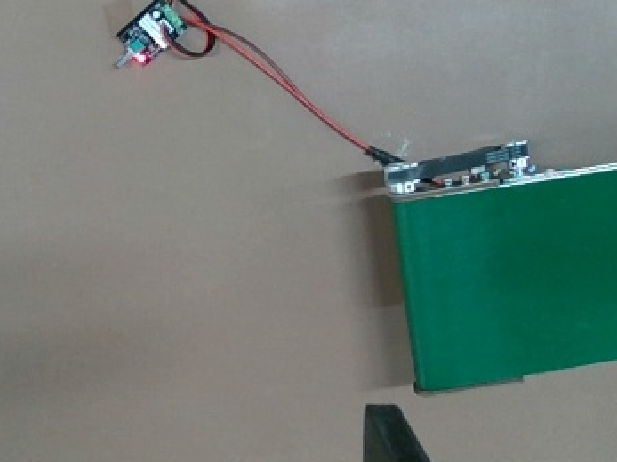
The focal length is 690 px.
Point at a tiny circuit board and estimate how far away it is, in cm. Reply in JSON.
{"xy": [157, 23], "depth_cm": 56.0}
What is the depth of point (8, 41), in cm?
57.0
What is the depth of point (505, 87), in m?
0.575
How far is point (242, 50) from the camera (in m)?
0.572
